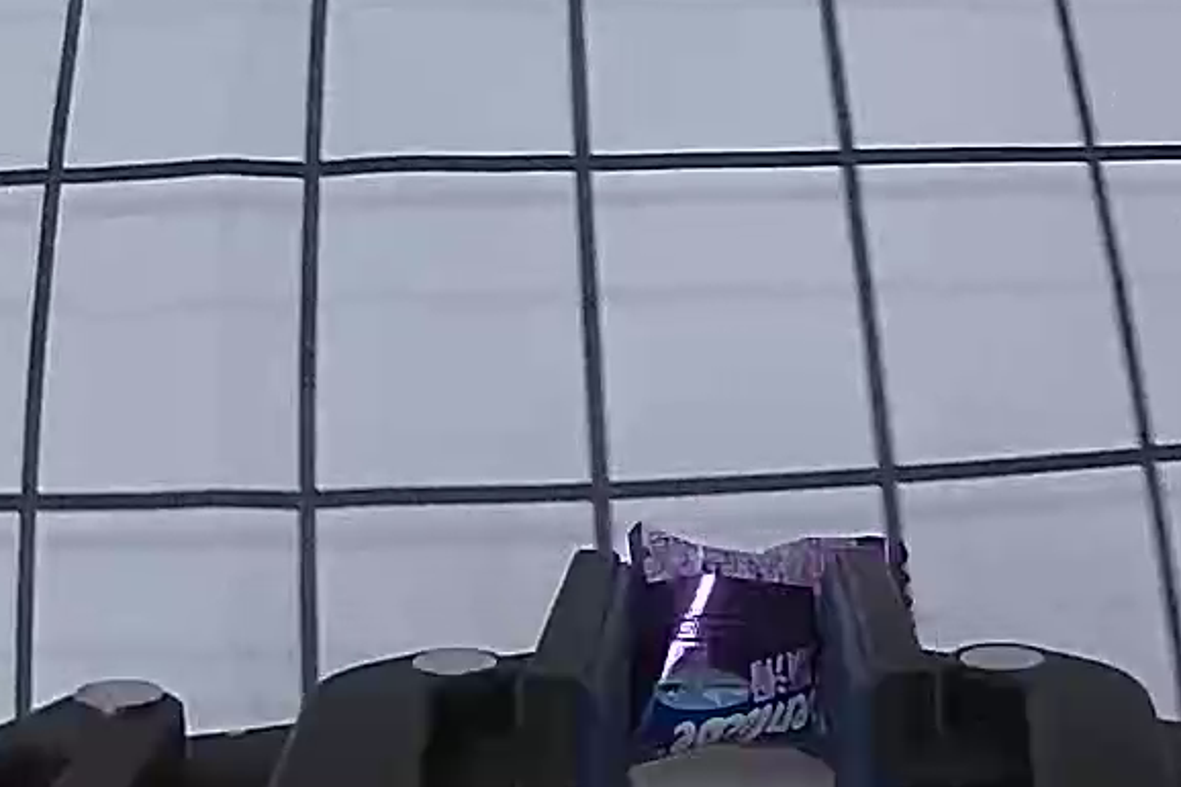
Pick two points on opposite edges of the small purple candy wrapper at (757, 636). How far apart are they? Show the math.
Physical size ~ 1.9 cm
Edges: (752, 740), (762, 550)
Size in pixels = sqrt((762 - 752)**2 + (740 - 550)**2) = 190 px
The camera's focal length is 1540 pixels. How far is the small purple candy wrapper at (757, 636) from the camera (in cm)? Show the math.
Distance from the camera = focal length * physical size / size in pixels = 1540 * 1.9 / 190 = 15.4 cm
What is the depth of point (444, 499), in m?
0.186
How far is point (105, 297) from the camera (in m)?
0.190
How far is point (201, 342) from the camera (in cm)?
19.0
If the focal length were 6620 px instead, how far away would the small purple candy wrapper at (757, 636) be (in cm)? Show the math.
Distance from the camera = focal length * physical size / size in pixels = 6620 * 1.9 / 190 = 66.2 cm
